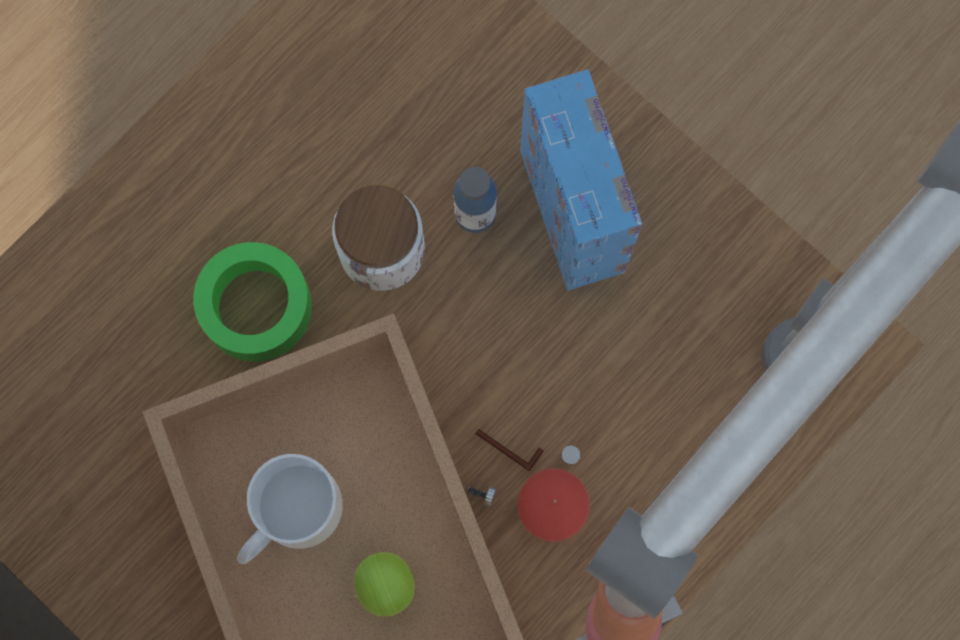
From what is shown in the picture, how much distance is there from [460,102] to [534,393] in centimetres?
31.5

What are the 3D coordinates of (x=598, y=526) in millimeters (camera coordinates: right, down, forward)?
(118, 205, 1756)

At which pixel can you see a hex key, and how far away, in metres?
[510, 453], 1.764 metres

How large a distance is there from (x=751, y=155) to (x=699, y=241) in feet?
3.405

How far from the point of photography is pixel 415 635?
1.733m

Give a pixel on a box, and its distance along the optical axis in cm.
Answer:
[578, 179], 161.1 cm

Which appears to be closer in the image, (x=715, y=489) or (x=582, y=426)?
(x=715, y=489)

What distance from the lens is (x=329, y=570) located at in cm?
174.5

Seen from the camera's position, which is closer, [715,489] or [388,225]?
[715,489]

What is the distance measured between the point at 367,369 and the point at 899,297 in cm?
73.8

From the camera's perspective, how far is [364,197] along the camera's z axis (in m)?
1.711

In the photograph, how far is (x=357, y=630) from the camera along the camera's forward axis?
1.734 m

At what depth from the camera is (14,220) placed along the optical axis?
9.166 ft

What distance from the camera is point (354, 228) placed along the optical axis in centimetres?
170.6

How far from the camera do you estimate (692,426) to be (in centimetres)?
177.4

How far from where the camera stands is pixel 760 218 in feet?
5.954

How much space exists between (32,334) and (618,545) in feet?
2.656

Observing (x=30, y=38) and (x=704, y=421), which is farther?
(x=30, y=38)

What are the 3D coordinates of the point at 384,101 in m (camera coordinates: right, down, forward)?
(-0.099, -0.227, 1.840)
